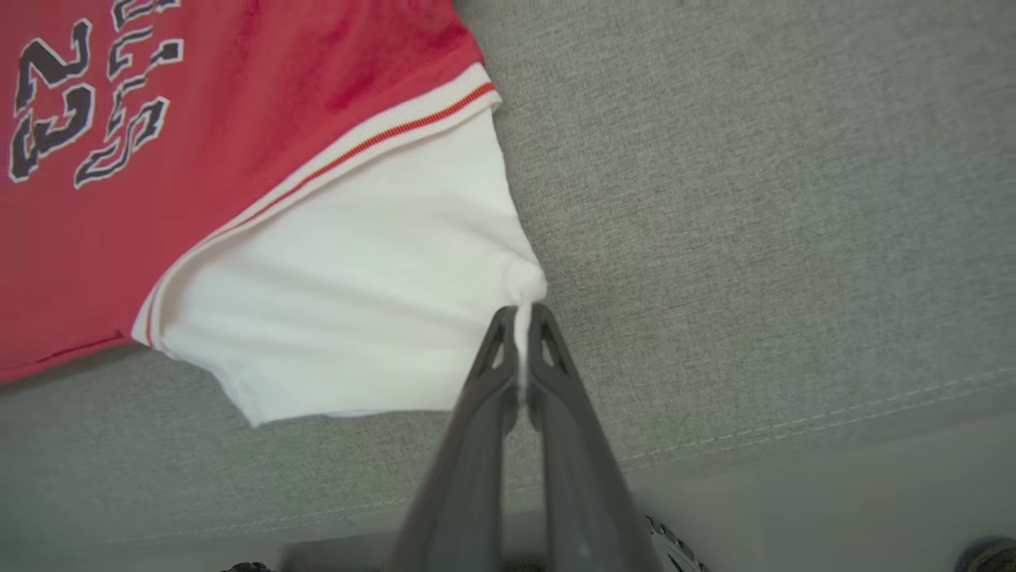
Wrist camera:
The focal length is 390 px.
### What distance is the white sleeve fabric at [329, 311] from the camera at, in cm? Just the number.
14.1

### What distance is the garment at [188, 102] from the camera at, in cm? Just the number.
15.9

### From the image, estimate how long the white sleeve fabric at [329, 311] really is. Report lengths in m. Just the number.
0.126

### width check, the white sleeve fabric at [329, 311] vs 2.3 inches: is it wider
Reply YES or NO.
YES

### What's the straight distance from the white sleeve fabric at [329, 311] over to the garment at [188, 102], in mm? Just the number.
112

